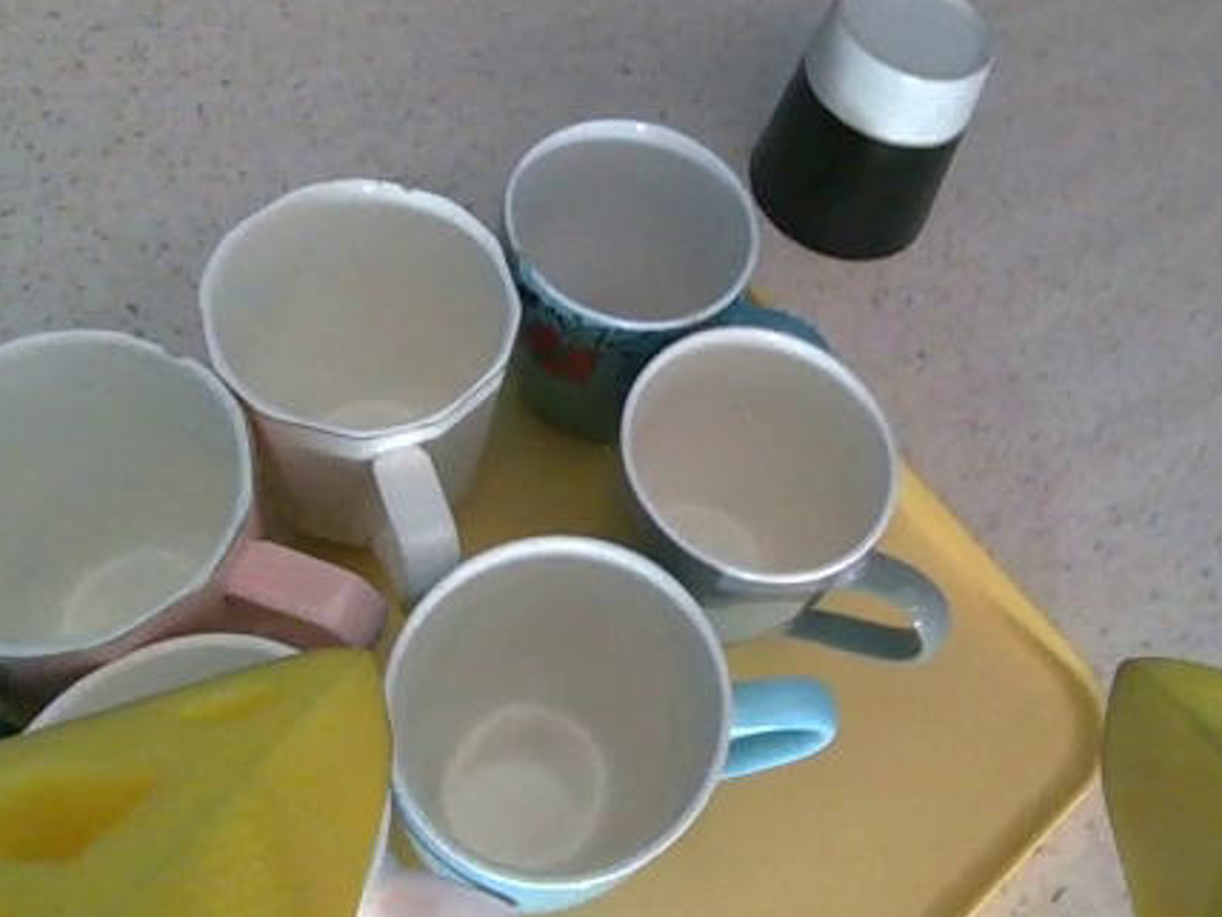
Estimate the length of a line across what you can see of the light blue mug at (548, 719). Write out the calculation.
True size ≈ 8.2 cm
Edge pixels: (401, 817), (701, 618)
Size in pixels = √((701 − 401)² + (817 − 618)²) = 360 px
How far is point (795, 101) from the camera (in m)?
0.472
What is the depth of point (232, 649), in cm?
25.4
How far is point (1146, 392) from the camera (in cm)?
49.6
